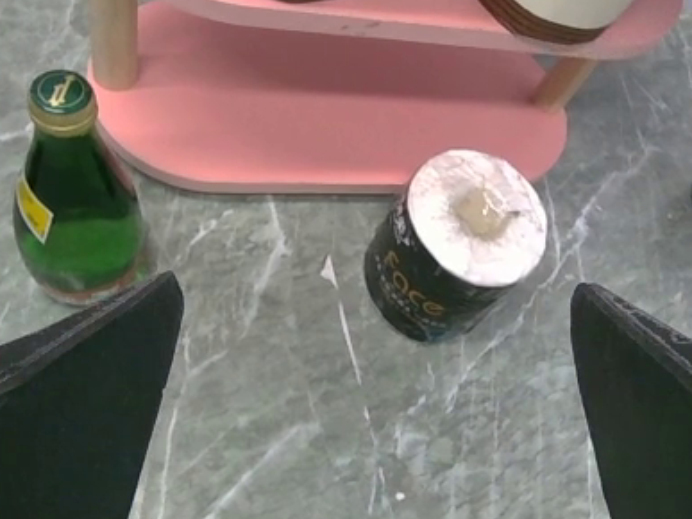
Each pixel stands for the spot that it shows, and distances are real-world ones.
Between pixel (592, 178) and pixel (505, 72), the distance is 13 cm.
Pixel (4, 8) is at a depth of 55 cm.
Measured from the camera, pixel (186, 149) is 50 cm away.
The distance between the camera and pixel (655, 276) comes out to 59 cm.
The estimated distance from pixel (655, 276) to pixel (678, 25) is 36 cm.
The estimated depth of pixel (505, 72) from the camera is 62 cm.
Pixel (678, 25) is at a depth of 77 cm.
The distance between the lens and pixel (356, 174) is 53 cm.
